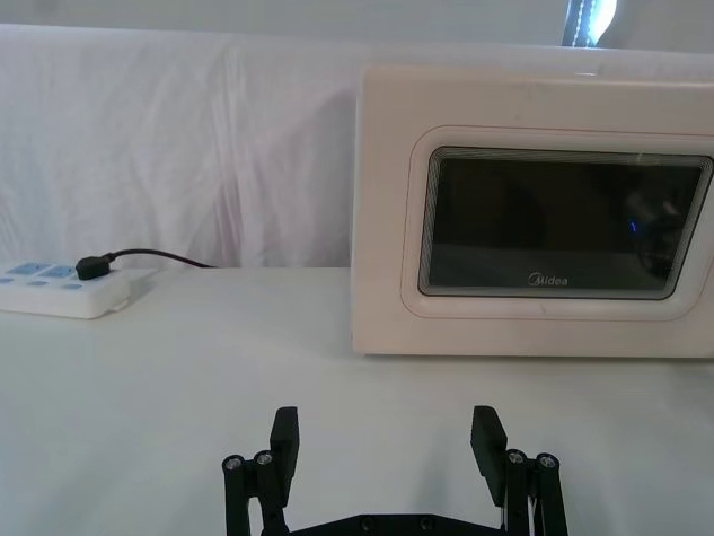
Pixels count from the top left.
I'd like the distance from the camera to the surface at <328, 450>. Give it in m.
0.311 m.

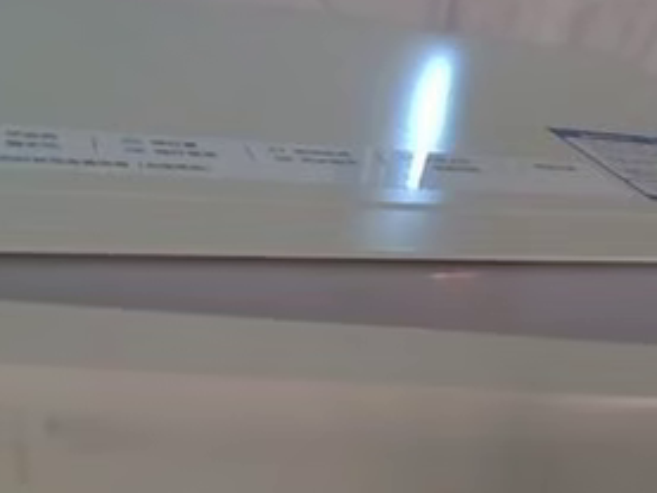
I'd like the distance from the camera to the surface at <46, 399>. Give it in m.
0.158 m.

